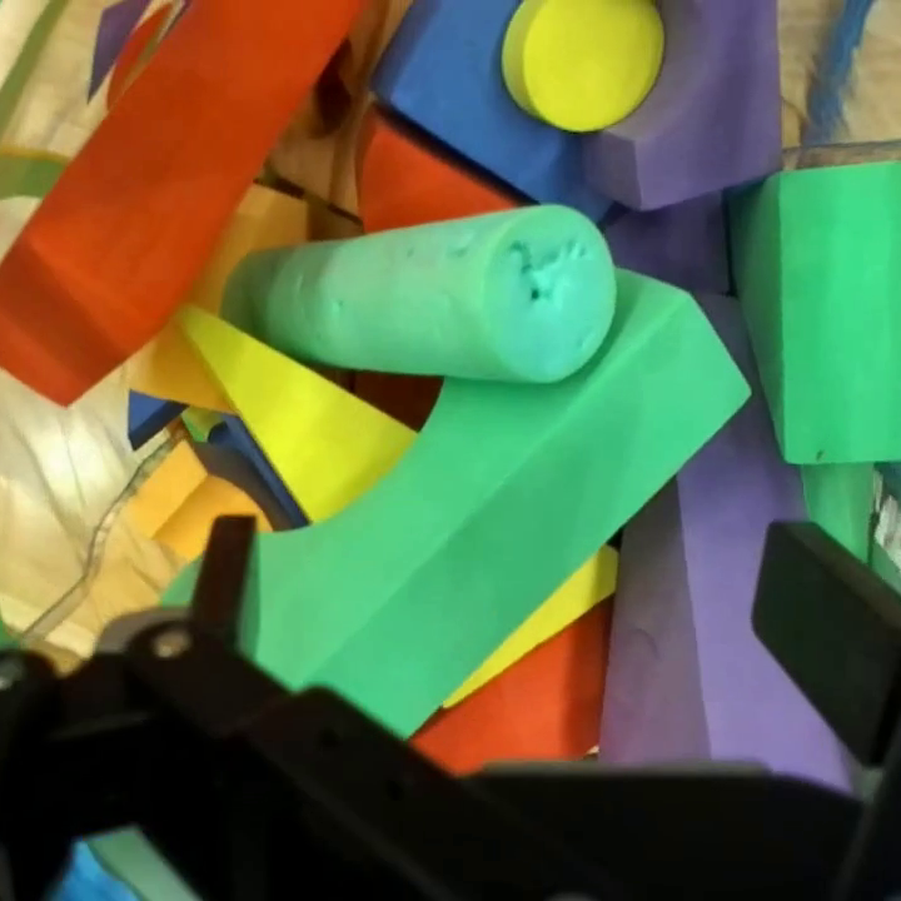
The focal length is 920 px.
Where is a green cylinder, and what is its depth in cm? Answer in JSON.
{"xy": [468, 298], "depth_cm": 19.2}
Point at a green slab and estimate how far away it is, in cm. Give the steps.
Pixel: (401, 586)
Opposite edges: (424, 428), (568, 574)
Apparent size = √((568 − 424)² + (574 − 428)²) = 205 px
Physical size ≈ 5.1 cm
Distance = focal length × physical size / apparent size = 920 × 5.1 / 205 = 22.9 cm
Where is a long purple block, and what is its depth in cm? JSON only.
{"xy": [707, 702], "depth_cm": 23.3}
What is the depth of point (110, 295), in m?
0.20
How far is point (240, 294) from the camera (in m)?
0.29
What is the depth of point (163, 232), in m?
0.21
